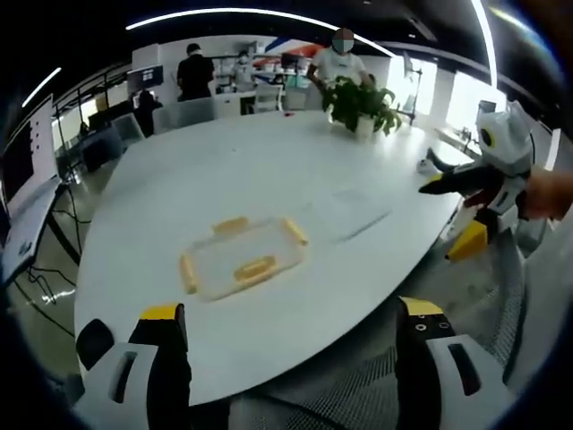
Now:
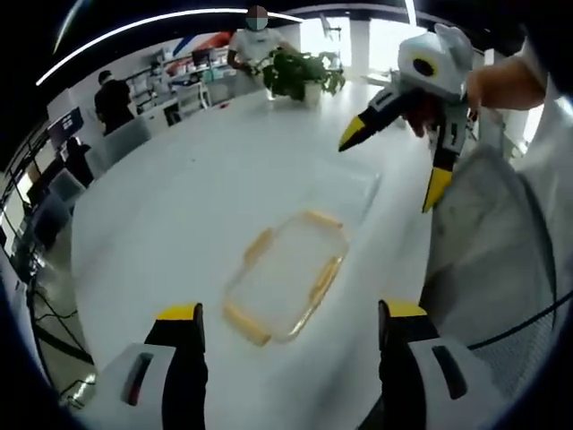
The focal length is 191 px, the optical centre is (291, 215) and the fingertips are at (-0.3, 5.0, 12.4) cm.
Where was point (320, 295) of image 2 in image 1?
[249, 282]
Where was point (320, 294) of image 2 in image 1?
[247, 281]
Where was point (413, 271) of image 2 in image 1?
[355, 307]
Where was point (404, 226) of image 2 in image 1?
[374, 267]
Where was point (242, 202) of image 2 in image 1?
[247, 194]
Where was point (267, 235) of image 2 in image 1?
[240, 222]
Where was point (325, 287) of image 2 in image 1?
[255, 278]
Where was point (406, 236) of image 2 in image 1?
[367, 277]
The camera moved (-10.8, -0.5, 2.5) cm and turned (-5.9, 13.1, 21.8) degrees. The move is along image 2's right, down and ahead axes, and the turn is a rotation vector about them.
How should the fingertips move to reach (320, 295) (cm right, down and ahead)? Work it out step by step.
Match in image 1: (249, 282)
Lens distortion: small
Without the rotation = (249, 282) rotated by (5.9, -13.1, -21.8) degrees = (230, 284)
Shift in x = 230 − 320 = -90 px
Pixels from centre = 230 − 291 = -61 px
Depth = (focal length × move right − pixels from centre × move ahead) / shift = (191 × (-10.8) − (-61) × 2.5) / (-90) = (-2062.8 − (-152.5)) / (-90) = -1910.3 / (-90) = 21.2 cm
Right of the camera ≈ 3.5 cm
Down from the camera ≈ 9.5 cm
Offset = (right, down, depth) − fingertips = (3.5, 9.5, 21.2) − (-0.3, 5.0, 12.4) = (3.8, 4.5, 8.8) cm
Between the fingers? no
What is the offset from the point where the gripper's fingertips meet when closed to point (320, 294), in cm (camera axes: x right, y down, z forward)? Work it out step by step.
Match in image 1: (247, 281)
Lens distortion: small
Without the rotation = (247, 281) rotated by (5.9, -13.1, -21.8) degrees = (227, 284)
Shift in x = 227 − 320 = -93 px
Pixels from centre = 227 − 291 = -64 px
Depth = (focal length × move right − pixels from centre × move ahead) / shift = (191 × (-10.8) − (-64) × 2.5) / (-93) = (-2062.8 − (-160)) / (-93) = -1902.8 / (-93) = 20.5 cm
Right of the camera ≈ 3.2 cm
Down from the camera ≈ 9.0 cm
Offset = (right, down, depth) − fingertips = (3.2, 9.0, 20.5) − (-0.3, 5.0, 12.4) = (3.5, 4.0, 8.1) cm
Between the fingers? no
